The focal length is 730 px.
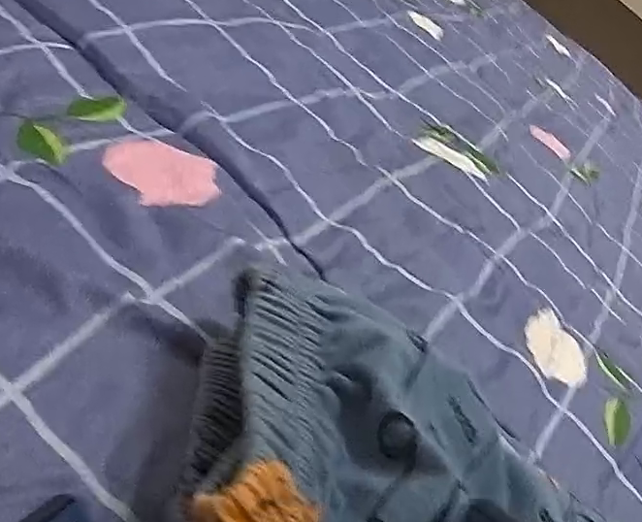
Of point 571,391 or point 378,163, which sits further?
point 378,163

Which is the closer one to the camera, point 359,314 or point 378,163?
point 359,314

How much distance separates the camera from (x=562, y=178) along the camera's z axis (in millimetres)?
547

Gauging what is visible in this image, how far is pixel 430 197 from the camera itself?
0.376 m

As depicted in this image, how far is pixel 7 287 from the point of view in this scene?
0.593 ft

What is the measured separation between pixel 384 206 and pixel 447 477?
0.645ft

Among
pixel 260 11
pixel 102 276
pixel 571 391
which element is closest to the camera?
pixel 102 276

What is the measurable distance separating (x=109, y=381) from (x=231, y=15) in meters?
0.290

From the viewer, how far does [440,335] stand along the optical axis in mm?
288

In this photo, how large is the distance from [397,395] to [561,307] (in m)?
0.222

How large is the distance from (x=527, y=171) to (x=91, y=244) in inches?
14.45

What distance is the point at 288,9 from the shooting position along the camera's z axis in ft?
1.584

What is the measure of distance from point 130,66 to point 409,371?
0.195 m

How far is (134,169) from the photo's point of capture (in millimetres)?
254

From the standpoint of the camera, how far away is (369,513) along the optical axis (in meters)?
0.154

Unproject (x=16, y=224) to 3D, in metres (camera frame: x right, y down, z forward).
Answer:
(-0.089, -0.012, 0.200)

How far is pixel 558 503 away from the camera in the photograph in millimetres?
217

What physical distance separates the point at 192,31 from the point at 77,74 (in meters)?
0.093

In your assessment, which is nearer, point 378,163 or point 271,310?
point 271,310

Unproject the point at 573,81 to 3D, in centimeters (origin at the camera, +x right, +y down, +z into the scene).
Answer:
(33.7, -24.5, 91.0)

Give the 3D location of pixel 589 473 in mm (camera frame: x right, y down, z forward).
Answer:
(114, 86, 280)

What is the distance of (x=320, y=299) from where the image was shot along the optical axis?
0.195 metres

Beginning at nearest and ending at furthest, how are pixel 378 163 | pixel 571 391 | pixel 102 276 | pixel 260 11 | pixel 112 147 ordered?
pixel 102 276, pixel 112 147, pixel 571 391, pixel 378 163, pixel 260 11
